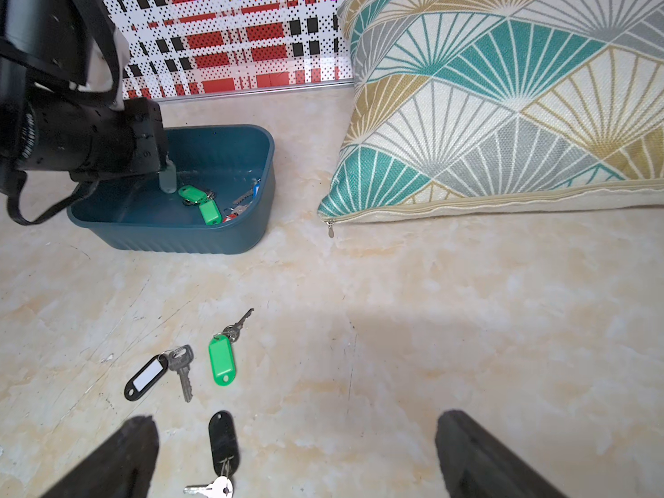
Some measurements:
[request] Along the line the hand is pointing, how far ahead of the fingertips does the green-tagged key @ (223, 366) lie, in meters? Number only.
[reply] 0.163
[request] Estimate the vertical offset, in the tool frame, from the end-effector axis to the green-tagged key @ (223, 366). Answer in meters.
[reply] down 0.129
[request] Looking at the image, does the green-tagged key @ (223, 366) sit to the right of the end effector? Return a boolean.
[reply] false
